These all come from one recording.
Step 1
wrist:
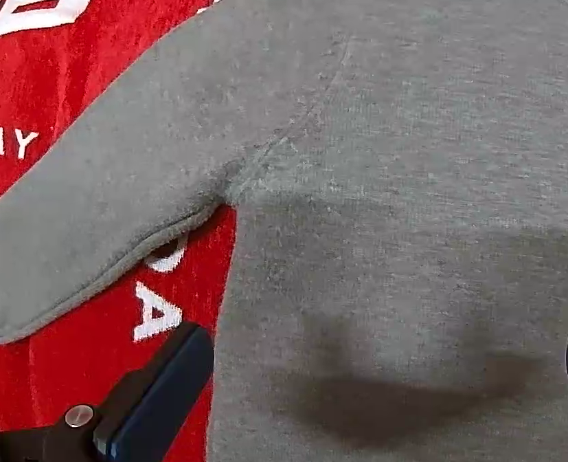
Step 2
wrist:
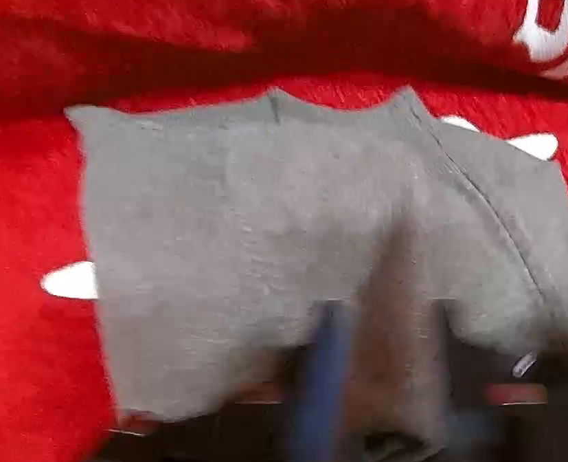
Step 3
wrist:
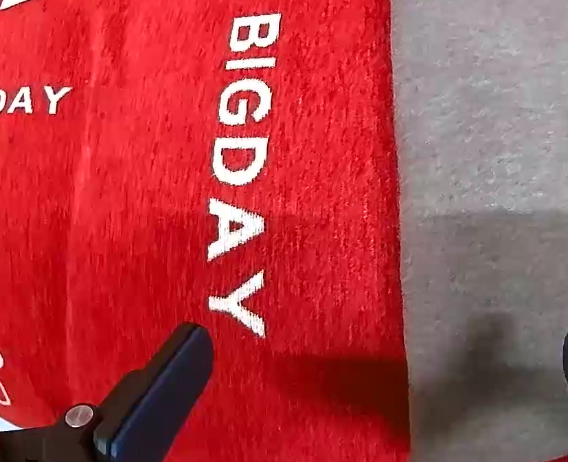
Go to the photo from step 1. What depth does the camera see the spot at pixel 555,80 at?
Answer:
The distance from the camera to the spot at pixel 555,80 comes out to 16.0 centimeters.
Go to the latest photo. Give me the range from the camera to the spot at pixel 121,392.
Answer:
The scene depth at the spot at pixel 121,392 is 8.8 centimeters.
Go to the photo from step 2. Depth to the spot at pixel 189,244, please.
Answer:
The spot at pixel 189,244 lies at roughly 22.5 centimeters from the camera.
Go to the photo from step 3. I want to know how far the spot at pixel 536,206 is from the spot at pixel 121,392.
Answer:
The Euclidean distance from the spot at pixel 536,206 to the spot at pixel 121,392 measures 15.0 centimeters.
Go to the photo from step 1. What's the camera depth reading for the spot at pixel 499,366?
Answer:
The spot at pixel 499,366 is at a depth of 15.3 centimeters.
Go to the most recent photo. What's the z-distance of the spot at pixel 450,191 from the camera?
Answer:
The z-distance from the camera to the spot at pixel 450,191 is 15.2 centimeters.
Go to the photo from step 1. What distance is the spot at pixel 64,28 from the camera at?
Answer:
The estimated depth of the spot at pixel 64,28 from the camera is 31.9 centimeters.
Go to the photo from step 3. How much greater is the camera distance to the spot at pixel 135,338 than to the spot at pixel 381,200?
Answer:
Measured from the camera, the spot at pixel 135,338 sits behind the spot at pixel 381,200 by 4.8 centimeters.
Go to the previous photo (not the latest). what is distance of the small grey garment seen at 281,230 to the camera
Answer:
The small grey garment seen at 281,230 lies at roughly 22.7 centimeters from the camera.
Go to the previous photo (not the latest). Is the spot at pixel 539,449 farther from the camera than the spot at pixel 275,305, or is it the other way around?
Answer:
When the spot at pixel 539,449 and the spot at pixel 275,305 are compared by camera distance, the farther is the spot at pixel 275,305.
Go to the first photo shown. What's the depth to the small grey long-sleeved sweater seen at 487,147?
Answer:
The depth of the small grey long-sleeved sweater seen at 487,147 is 16.6 centimeters.
